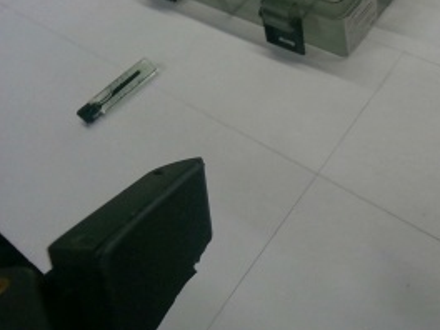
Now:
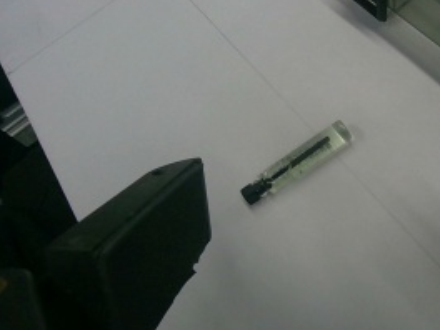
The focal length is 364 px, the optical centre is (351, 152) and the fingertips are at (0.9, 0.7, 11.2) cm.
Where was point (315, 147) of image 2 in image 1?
[130, 79]
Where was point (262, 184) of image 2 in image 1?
[92, 105]
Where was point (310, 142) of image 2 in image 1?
[125, 75]
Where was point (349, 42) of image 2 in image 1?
[154, 20]
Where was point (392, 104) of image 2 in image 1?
[184, 46]
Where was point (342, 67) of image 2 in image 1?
[150, 34]
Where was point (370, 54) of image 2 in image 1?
[169, 23]
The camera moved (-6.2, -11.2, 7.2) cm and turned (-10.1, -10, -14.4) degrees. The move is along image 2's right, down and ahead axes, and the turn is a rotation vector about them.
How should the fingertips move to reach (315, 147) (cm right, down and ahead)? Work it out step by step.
Match in image 1: (130, 79)
Lens distortion: small
Without the rotation = (130, 79) rotated by (10.1, 10, 14.4) degrees = (230, -27)
Shift in y = -27 - 147 = -174 px
Pixels from centre = -27 - 152 = -179 px
Depth = (focal length * move down - pixels from centre * move ahead) / shift = (364 * (-11.2) - (-179) * 7.2) / (-174) = (-4076.8 - (-1288.8)) / (-174) = -2788 / (-174) = 16.0 cm
Right of the camera = (x - centre x) * depth / focal length = (315 - 351) * 16.0 / 364 = -1.6 cm
Down from the camera = (y - centre y) * depth / focal length = (147 - 152) * 16.0 / 364 = -0.2 cm
From the fingertips = (right, down, depth) - fingertips = (-1.6, -0.2, 16.0) - (0.9, 0.7, 11.2) = (-2.5, -0.9, 4.8) cm
Between the fingers? no
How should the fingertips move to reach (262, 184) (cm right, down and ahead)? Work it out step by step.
Match in image 1: (92, 105)
Lens distortion: small
Without the rotation = (92, 105) rotated by (10.1, 10, 14.4) degrees = (193, -7)
Shift in y = -7 - 184 = -191 px
Pixels from centre = -7 - 152 = -159 px
Depth = (focal length * move down - pixels from centre * move ahead) / shift = (364 * (-11.2) - (-159) * 7.2) / (-191) = (-4076.8 - (-1144.8)) / (-191) = -2932 / (-191) = 15.4 cm
Right of the camera = (x - centre x) * depth / focal length = (262 - 351) * 15.4 / 364 = -3.8 cm
Down from the camera = (y - centre y) * depth / focal length = (184 - 152) * 15.4 / 364 = 1.4 cm
From the fingertips = (right, down, depth) - fingertips = (-3.8, 1.4, 15.4) - (0.9, 0.7, 11.2) = (-4.7, 0.7, 4.2) cm
Between the fingers? no
